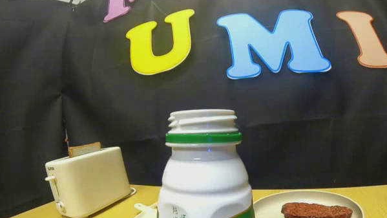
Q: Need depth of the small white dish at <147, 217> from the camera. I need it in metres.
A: Roughly 0.386 m from the viewpoint.
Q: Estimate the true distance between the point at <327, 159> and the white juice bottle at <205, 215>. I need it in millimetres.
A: The distance is about 639 mm.
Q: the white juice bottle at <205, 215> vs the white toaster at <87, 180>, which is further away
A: The white toaster lies farther out.
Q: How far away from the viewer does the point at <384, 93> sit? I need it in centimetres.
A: About 47.5 cm.
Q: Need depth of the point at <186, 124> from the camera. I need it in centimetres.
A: About 9.8 cm.
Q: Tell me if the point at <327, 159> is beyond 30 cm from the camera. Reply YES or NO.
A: YES
